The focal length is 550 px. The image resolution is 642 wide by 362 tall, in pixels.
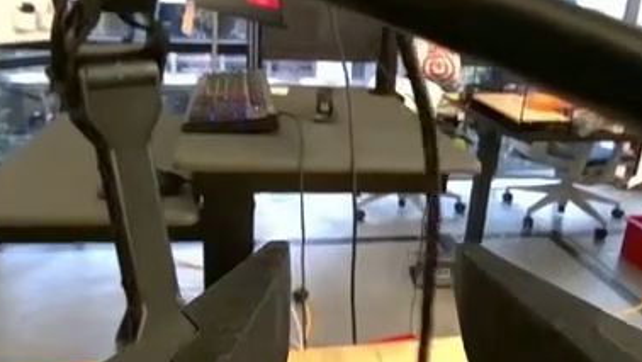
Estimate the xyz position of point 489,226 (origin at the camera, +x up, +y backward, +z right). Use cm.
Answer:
(-24.9, -299.5, 92.4)

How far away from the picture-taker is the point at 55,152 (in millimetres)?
998

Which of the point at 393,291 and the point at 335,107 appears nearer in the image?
the point at 335,107

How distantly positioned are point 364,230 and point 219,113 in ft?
6.713

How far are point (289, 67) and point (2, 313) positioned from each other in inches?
75.19

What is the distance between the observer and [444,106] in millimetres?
2616

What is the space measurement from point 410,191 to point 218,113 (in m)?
0.340

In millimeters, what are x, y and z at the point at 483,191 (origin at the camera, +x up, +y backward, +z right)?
(-44, -2462, 730)

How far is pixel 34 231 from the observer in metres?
0.764

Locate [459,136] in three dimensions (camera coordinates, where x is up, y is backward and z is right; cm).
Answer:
(21.8, -268.6, 68.1)

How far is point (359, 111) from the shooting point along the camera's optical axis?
3.533ft

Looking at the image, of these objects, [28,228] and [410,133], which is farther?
[410,133]

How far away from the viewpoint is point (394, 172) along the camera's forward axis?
812 mm

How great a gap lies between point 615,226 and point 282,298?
3.336m

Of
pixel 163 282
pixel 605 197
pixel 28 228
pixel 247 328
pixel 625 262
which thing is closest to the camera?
pixel 247 328

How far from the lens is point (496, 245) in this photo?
9.187ft

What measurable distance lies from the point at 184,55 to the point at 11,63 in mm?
894

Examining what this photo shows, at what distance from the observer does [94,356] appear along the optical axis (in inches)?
72.41

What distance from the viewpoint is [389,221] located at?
2.981 metres

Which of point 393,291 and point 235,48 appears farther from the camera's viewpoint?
point 235,48

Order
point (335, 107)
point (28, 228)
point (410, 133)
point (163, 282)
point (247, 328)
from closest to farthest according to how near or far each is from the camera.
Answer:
point (247, 328) → point (163, 282) → point (28, 228) → point (410, 133) → point (335, 107)

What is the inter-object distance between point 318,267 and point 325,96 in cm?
150.5

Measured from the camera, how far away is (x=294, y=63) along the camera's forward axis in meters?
3.096
